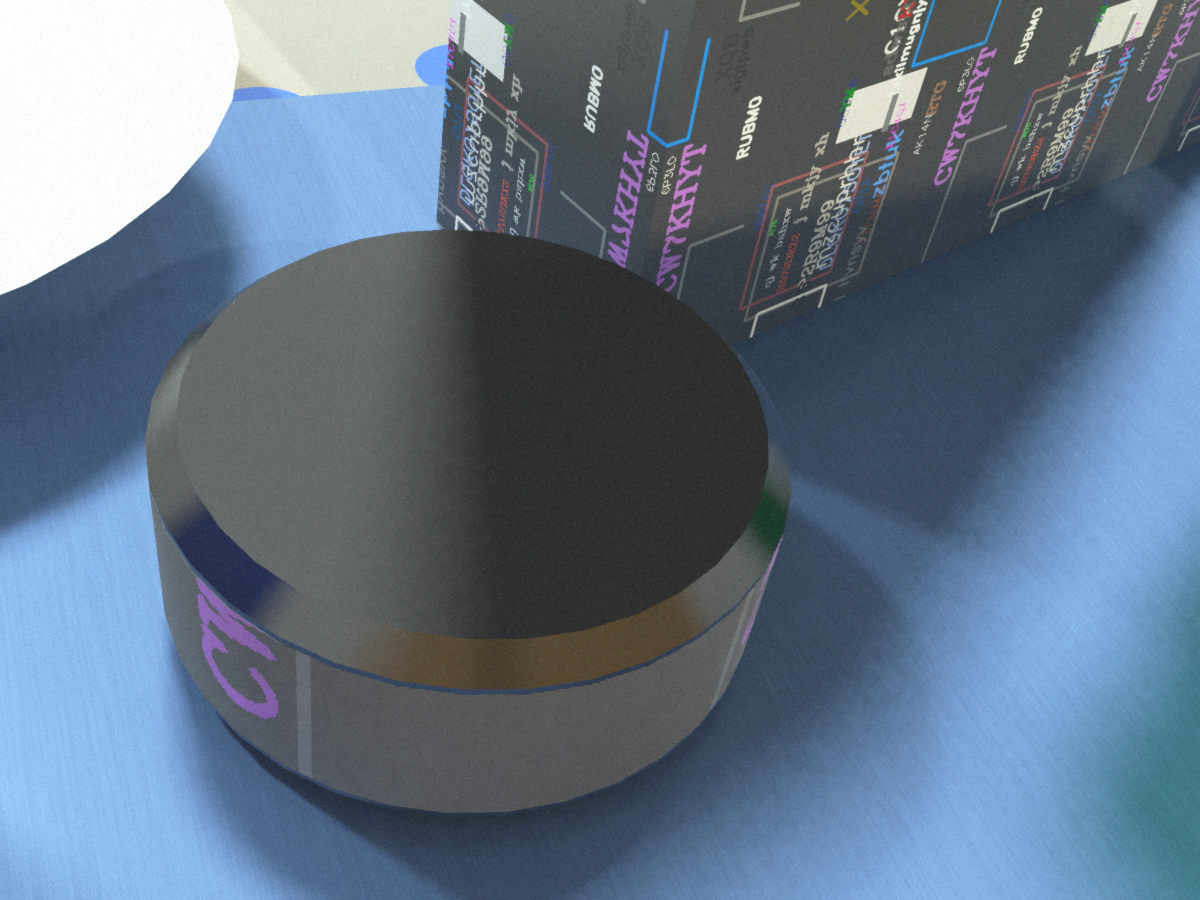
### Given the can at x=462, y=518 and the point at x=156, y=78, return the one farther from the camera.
The point at x=156, y=78

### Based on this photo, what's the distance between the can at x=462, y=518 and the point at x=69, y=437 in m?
0.082 metres

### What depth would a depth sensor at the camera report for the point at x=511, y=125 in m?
0.237 metres

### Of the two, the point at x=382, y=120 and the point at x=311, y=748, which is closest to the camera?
The point at x=311, y=748

